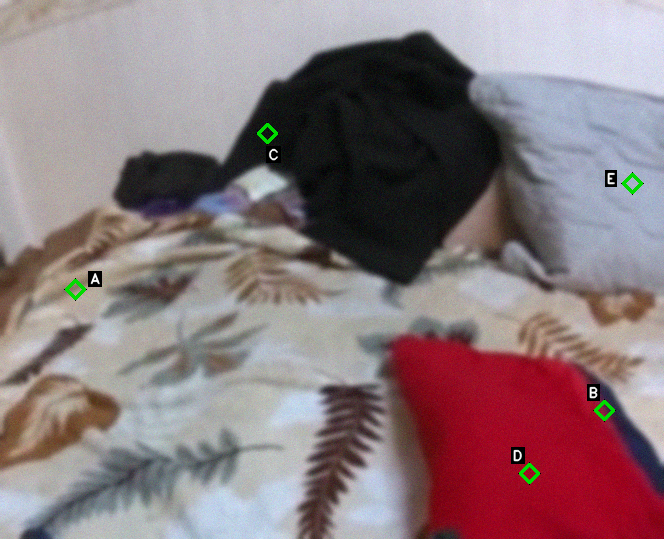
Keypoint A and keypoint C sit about 47.6 centimetres from each other.
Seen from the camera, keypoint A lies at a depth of 69.8 centimetres.
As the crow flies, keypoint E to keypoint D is 57.7 centimetres.
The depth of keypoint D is 32.3 centimetres.
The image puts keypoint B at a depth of 40.0 centimetres.
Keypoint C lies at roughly 98.3 centimetres from the camera.
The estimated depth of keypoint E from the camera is 70.7 centimetres.
